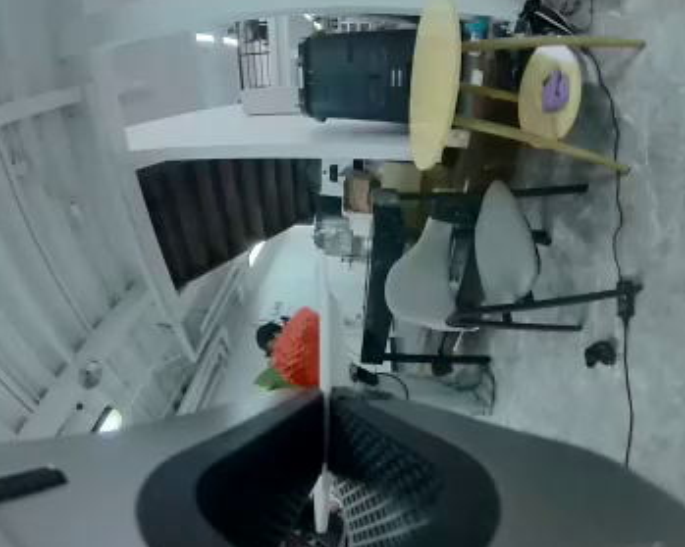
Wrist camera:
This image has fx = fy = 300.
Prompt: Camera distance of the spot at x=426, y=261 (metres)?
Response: 1.048 metres

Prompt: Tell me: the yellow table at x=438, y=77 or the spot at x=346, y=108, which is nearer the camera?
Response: the yellow table at x=438, y=77

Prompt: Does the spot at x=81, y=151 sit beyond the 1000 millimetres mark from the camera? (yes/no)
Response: yes

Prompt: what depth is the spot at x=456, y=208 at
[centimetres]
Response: 110.3 centimetres

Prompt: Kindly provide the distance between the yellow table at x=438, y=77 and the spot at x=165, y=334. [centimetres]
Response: 260.5 centimetres

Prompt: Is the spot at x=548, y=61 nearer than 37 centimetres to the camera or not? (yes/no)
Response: no

